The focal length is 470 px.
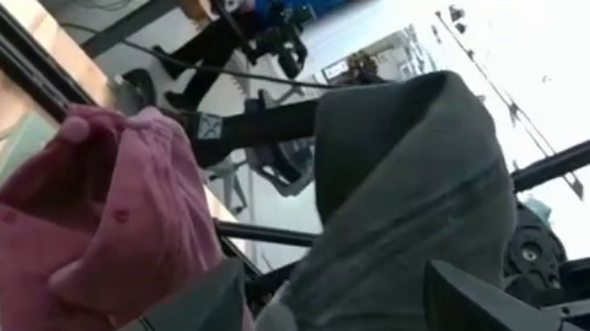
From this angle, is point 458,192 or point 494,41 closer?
point 458,192

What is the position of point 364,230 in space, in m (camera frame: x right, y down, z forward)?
(0.021, 0.020, 0.143)

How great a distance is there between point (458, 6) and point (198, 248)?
4882 mm

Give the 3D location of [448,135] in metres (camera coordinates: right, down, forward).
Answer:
(0.049, -0.009, 0.151)

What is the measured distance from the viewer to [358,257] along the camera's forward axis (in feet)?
0.462

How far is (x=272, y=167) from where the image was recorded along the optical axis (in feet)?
9.424

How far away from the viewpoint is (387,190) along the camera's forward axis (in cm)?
14.7

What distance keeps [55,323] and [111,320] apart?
0.033m

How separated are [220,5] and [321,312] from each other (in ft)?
5.695

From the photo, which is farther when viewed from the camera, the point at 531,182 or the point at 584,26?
the point at 584,26

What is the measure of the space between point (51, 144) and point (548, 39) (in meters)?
4.526

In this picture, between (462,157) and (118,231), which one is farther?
(118,231)

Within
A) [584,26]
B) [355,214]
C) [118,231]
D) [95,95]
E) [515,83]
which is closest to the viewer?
[355,214]

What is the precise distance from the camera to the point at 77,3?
7.552 ft

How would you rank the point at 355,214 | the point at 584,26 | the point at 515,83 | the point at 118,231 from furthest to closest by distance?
the point at 515,83 → the point at 584,26 → the point at 118,231 → the point at 355,214

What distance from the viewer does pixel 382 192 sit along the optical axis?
147 mm

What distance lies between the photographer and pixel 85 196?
30.0 cm

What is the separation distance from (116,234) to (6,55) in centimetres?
44.0

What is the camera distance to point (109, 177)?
11.98 inches

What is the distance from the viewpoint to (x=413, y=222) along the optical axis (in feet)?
0.471

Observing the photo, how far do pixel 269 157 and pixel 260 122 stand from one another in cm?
219.9

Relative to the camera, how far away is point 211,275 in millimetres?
90

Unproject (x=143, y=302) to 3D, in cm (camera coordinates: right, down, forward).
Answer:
(-9.5, 8.6, 28.8)
